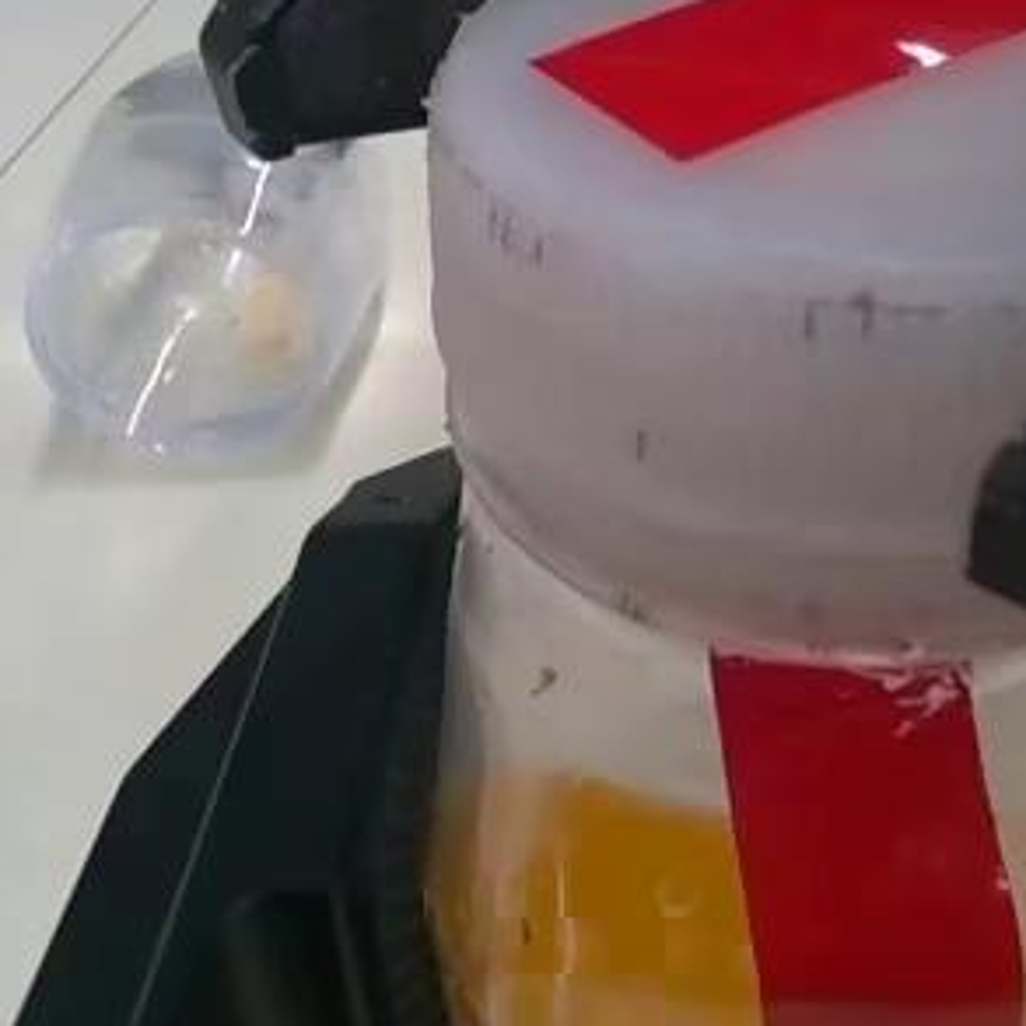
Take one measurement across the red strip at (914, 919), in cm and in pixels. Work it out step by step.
Real size ~ 1.2 cm
Edges: (750, 941), (1014, 907)
Apparent size = sqrt((1014 - 750)**2 + (941 - 907)**2) = 266 px
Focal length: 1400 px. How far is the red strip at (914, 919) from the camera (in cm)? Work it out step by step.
Distance from the camera = focal length * real size / apparent size = 1400 * 1.2 / 266 = 6.3 cm
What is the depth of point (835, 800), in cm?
6.0
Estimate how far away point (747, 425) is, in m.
0.055
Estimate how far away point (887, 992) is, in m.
0.059
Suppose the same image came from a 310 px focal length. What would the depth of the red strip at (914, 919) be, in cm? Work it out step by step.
Distance from the camera = focal length * real size / apparent size = 310 * 1.2 / 266 = 1.4 cm
